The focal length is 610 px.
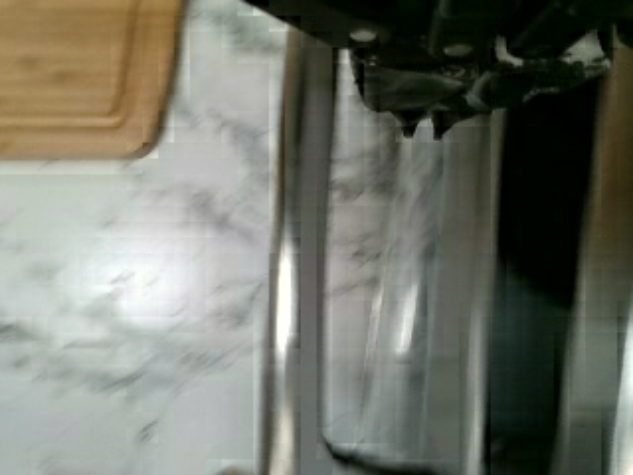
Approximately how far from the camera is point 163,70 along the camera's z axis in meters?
0.35

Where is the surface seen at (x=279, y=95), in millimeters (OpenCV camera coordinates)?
(-23, -87, 375)

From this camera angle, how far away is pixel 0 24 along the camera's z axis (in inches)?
13.37

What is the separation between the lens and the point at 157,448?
0.36m

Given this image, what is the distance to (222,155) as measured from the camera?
369mm

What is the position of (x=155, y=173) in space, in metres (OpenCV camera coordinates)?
(-0.096, -0.038, 0.364)

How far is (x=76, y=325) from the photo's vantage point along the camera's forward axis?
355 mm

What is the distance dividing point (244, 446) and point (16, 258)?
0.562 feet

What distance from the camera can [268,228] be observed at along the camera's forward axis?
0.37 m

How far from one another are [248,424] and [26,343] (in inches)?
5.34

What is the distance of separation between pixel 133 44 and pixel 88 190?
0.291 feet

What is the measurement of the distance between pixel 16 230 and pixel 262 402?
0.17 meters

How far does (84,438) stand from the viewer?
353 millimetres

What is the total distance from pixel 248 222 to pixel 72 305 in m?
0.11

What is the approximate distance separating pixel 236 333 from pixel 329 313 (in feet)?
0.19

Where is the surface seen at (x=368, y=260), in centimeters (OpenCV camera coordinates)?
(3.2, 1.4, 37.6)

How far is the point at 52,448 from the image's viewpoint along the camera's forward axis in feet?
1.15

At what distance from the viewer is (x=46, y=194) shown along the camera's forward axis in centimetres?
35.7
